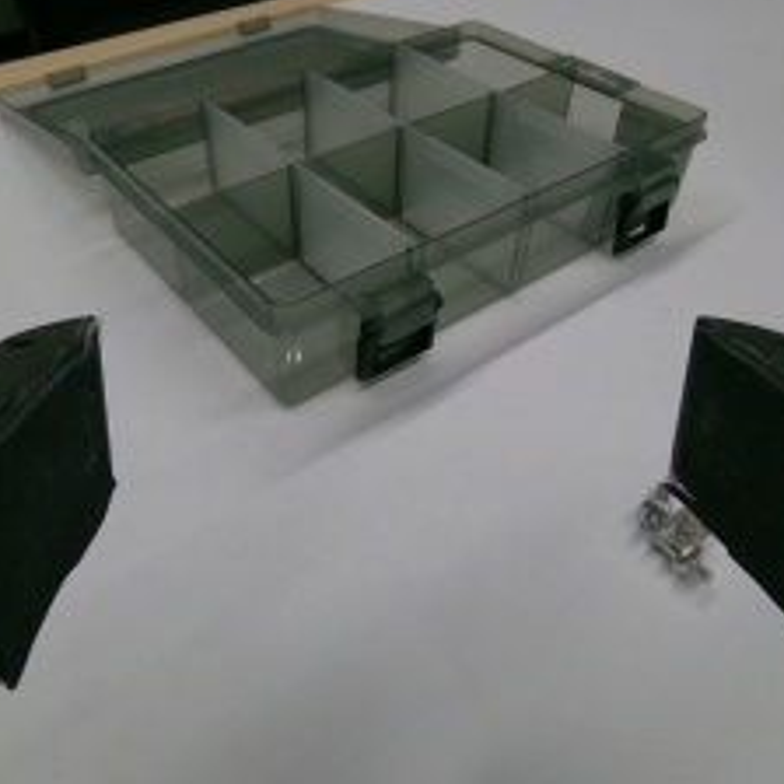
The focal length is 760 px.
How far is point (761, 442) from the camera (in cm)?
8.7
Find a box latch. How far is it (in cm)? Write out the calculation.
Position in the image: (400, 309)
Opposite edges: (357, 345), (443, 298)
Size in the image = √((443 - 357)² + (345 - 298)²) = 98 px
True size ≈ 3.0 cm
Depth = focal length × true size / size in the image = 760 × 3.0 / 98 = 23.3 cm
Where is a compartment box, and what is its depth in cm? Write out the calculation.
Position in the image: (358, 162)
Opposite edges: (138, 248), (683, 102)
Size in the image = √((683 - 138)² + (248 - 102)²) = 564 px
True size ≈ 22.0 cm
Depth = focal length × true size / size in the image = 760 × 22.0 / 564 = 29.6 cm
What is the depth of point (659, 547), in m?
0.20
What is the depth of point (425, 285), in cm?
22.5
